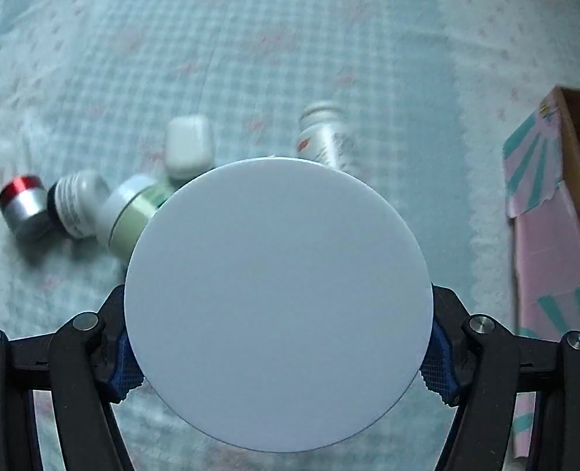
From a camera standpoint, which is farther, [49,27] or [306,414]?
[49,27]

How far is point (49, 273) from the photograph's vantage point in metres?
0.285

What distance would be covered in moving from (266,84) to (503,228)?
0.273m

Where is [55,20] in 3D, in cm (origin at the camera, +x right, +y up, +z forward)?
(-33.3, 27.9, 35.5)

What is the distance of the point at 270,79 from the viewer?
13.16 inches

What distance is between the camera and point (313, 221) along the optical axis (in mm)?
77

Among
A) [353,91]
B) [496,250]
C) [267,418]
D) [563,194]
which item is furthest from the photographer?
[353,91]

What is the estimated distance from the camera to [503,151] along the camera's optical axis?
0.320 m

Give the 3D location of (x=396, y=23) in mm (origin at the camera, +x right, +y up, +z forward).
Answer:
(128, 241, 352)

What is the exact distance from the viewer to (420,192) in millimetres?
311

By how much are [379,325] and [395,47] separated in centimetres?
36.2

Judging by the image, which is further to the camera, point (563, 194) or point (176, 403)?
point (563, 194)

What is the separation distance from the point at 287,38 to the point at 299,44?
1.5 centimetres

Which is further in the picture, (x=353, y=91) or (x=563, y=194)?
(x=353, y=91)

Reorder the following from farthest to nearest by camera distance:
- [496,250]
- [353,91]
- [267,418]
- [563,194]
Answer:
[353,91] → [496,250] → [563,194] → [267,418]

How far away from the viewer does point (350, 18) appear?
1.157 feet

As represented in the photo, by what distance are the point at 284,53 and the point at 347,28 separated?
82 mm

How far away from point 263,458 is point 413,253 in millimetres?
258

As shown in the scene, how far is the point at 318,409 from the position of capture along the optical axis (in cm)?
7.2

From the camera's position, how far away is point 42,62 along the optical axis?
0.338m

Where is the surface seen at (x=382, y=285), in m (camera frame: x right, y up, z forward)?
(0.020, -0.011, 0.076)

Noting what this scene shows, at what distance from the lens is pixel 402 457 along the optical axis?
25.4 cm

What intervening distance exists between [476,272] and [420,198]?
0.087 m
